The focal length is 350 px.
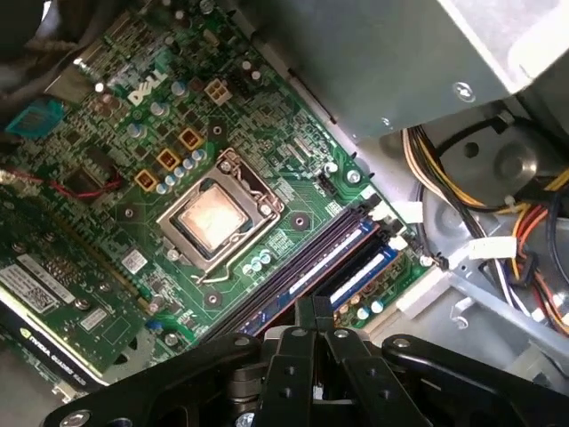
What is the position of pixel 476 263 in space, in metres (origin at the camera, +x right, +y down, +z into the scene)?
(0.128, 0.031, 0.233)

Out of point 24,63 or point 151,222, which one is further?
point 151,222

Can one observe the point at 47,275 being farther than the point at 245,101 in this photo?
No

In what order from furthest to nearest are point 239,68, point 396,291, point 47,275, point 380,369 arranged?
1. point 396,291
2. point 239,68
3. point 47,275
4. point 380,369

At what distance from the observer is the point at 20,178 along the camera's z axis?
0.213 metres

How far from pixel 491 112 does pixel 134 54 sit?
0.225 metres

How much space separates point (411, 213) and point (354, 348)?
135 millimetres

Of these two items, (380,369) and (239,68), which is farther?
(239,68)

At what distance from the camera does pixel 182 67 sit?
20.7cm

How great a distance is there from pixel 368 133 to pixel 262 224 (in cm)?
8.3

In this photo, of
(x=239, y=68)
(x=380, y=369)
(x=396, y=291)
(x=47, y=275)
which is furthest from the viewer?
(x=396, y=291)

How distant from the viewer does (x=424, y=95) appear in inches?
4.18

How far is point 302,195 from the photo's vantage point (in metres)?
0.219

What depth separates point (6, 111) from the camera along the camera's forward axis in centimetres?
15.5

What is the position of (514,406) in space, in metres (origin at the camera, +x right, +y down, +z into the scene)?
(0.052, 0.043, 0.079)

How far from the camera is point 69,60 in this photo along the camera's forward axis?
0.158 m

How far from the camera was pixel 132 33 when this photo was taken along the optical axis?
0.204 metres

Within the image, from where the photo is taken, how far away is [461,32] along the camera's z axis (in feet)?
0.242

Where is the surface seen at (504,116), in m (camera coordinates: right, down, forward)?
(0.140, -0.065, 0.223)

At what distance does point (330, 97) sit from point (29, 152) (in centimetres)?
18.3

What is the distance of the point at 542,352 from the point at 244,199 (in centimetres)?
18.8

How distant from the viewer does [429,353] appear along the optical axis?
10.5cm

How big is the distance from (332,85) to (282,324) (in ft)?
0.431
